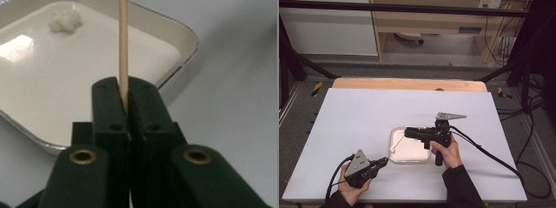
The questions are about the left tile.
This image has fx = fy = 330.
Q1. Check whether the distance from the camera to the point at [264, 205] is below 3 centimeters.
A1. no

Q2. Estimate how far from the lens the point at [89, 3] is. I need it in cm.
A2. Seen from the camera, the point at [89, 3] lies at a depth of 28.7 centimeters.

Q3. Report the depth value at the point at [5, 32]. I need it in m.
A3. The z-distance from the camera to the point at [5, 32] is 0.248 meters.

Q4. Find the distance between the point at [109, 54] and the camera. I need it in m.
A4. Measured from the camera, the point at [109, 54] is 0.245 meters away.

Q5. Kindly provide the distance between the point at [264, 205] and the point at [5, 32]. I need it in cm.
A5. distance from the point at [264, 205] to the point at [5, 32] is roughly 24.0 centimeters

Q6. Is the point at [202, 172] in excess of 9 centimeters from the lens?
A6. no

